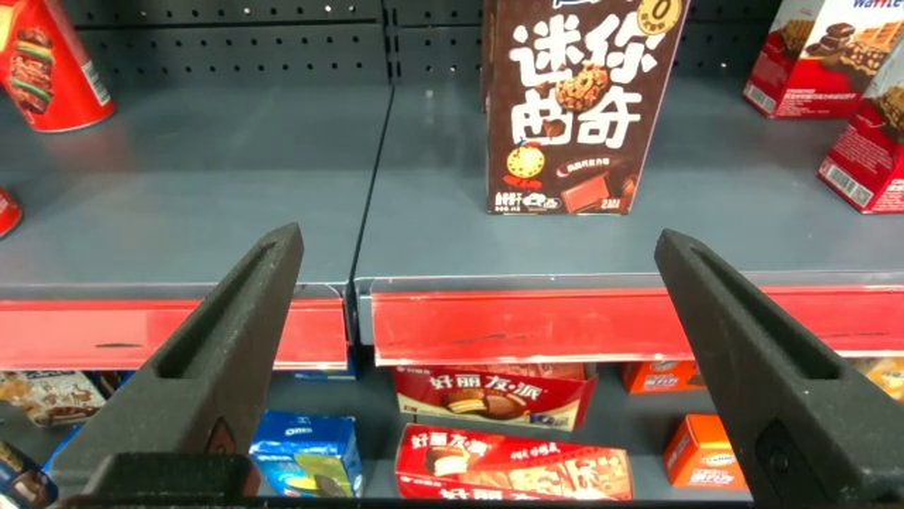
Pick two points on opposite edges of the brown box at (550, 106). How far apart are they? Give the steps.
Actual span: about 9.1 cm
Edge pixels: (489, 106), (658, 106)
Span in the image = 658 - 489 = 169 px
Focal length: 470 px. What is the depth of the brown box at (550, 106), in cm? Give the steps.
Depth = focal length * actual span / span in the image = 470 * 9.1 / 169 = 25.3 cm
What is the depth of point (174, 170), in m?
0.350
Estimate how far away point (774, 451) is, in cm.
7.8
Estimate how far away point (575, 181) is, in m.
0.281
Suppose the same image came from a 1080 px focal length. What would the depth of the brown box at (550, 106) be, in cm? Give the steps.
Depth = focal length * actual span / span in the image = 1080 * 9.1 / 169 = 58.2 cm
